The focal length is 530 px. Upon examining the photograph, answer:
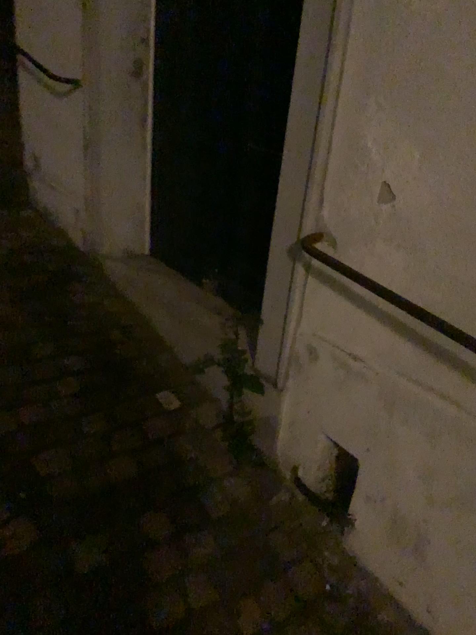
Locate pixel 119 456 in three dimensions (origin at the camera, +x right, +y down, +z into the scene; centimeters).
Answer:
(-35, 44, 159)

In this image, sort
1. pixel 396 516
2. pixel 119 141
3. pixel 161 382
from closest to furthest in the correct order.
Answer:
pixel 396 516, pixel 161 382, pixel 119 141

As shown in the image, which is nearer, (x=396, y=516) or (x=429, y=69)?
(x=429, y=69)

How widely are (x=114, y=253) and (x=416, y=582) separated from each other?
181 centimetres

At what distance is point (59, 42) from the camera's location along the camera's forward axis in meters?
2.37

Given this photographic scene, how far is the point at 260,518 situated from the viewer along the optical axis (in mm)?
1511

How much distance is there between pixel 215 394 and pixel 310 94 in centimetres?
103

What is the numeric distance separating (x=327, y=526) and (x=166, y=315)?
94 cm

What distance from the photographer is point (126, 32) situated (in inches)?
82.0

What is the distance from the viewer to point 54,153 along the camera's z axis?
2.67 m

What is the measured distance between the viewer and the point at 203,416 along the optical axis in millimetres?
1795

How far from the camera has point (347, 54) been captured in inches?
46.7

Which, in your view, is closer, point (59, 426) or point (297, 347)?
point (297, 347)

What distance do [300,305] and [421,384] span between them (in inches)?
15.7

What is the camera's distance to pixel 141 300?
2154 mm

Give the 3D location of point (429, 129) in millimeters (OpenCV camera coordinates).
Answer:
(391, -370, 1080)

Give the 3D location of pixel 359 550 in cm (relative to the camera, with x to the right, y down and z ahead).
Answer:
(33, 64, 141)

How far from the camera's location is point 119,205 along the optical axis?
94.4 inches

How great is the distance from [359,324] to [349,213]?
0.27 meters

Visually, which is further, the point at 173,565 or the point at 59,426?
the point at 59,426

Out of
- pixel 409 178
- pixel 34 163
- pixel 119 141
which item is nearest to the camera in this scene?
pixel 409 178

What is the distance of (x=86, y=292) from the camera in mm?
2301

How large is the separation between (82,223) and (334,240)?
60.7 inches
